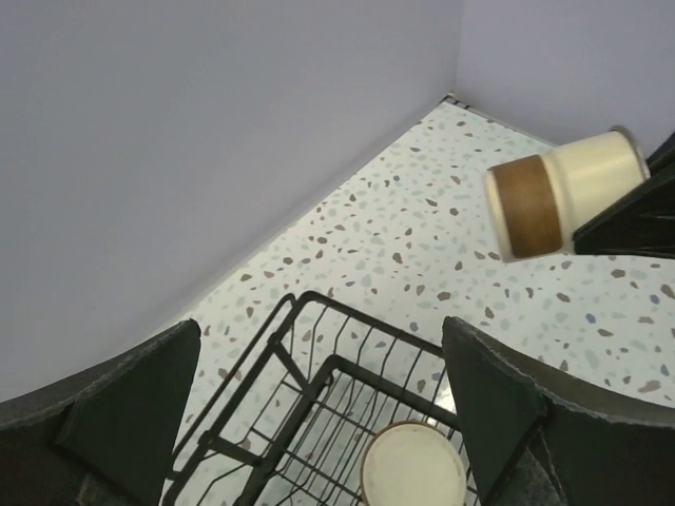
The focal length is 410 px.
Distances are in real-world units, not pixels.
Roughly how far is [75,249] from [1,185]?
0.380 feet

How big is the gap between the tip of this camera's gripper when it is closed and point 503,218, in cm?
15.6

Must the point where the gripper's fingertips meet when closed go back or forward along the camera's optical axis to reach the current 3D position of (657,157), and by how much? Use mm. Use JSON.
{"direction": "forward", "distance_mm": 71}

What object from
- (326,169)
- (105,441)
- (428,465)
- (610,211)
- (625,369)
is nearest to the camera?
(105,441)

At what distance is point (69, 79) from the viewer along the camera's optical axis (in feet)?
1.348

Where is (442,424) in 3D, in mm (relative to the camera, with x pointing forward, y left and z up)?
(532, -128, -218)

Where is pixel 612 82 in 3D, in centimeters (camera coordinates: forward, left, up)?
(70.3, -46.4, 30.1)

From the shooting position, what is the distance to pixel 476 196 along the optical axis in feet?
2.462

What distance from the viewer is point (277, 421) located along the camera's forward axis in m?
0.563

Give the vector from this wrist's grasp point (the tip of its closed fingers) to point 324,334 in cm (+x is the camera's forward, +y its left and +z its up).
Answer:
(48.2, 2.2, -9.5)

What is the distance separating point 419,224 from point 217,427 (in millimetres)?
504

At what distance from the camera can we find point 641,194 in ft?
0.698

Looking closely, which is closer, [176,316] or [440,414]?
[440,414]

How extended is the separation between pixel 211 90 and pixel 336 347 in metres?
0.395

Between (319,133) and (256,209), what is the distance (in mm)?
170

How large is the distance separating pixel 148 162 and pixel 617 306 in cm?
68.2

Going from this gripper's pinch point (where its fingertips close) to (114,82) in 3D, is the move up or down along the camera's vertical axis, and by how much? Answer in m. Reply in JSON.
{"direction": "up", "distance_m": 0.213}

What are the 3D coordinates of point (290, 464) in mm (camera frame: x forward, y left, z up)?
(528, 69, -269)

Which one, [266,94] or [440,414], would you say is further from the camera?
[266,94]

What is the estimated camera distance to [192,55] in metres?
0.485

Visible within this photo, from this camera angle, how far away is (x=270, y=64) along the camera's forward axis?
56.9 centimetres

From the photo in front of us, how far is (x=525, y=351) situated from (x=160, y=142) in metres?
0.564

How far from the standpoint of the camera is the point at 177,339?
128 millimetres

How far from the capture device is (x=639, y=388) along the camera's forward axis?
0.527 metres

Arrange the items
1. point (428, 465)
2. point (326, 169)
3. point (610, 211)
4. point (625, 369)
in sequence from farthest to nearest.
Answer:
1. point (326, 169)
2. point (625, 369)
3. point (428, 465)
4. point (610, 211)

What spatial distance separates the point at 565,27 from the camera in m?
0.703

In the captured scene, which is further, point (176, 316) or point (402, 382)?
point (176, 316)
